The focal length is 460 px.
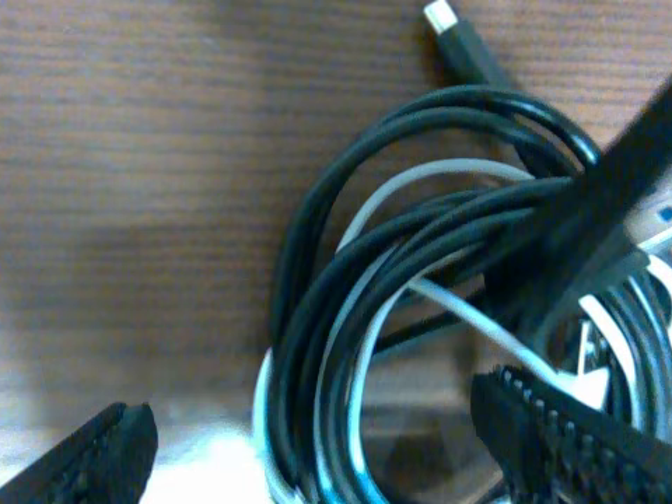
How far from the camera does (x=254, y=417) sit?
10.6cm

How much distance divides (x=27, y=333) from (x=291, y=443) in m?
0.065

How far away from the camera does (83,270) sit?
101 mm

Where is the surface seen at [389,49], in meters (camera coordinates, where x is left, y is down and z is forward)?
(-0.013, -0.050, 0.114)

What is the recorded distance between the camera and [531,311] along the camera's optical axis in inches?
3.77

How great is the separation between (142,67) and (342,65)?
47mm

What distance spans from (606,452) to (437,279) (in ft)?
0.143

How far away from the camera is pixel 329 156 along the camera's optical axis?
4.42 inches

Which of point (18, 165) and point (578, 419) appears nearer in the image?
point (578, 419)

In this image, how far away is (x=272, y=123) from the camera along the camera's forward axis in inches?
4.28

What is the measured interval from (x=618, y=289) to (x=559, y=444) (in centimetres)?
3.5

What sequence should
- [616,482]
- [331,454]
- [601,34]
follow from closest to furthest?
1. [616,482]
2. [331,454]
3. [601,34]

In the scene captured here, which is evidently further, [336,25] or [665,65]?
[665,65]

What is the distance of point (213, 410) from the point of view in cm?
10.9

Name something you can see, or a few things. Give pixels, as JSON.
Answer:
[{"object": "cables", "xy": [422, 238]}]

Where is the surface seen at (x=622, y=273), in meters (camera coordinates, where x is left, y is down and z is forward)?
(-0.057, 0.004, 0.092)

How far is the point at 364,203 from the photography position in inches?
4.51

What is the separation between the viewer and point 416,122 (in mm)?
103
